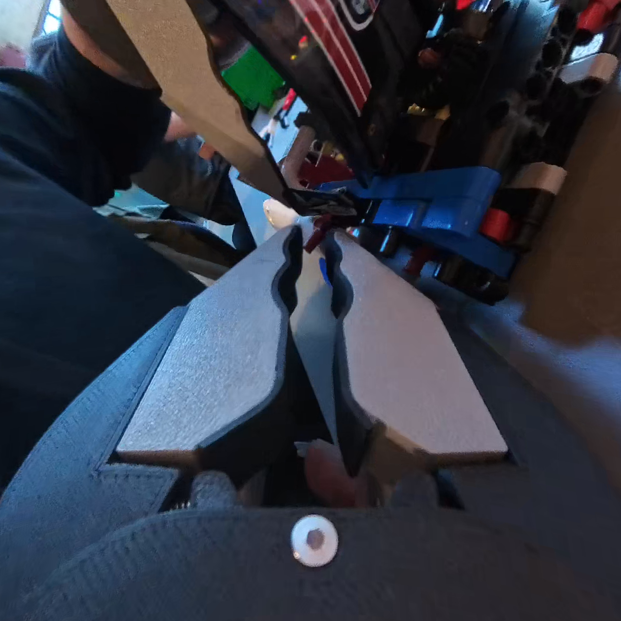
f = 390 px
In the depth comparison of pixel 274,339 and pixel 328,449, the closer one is pixel 274,339.
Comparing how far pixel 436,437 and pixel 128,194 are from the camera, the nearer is pixel 436,437.
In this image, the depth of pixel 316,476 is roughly 16.1cm.
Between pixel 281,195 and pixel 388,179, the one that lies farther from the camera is pixel 281,195.
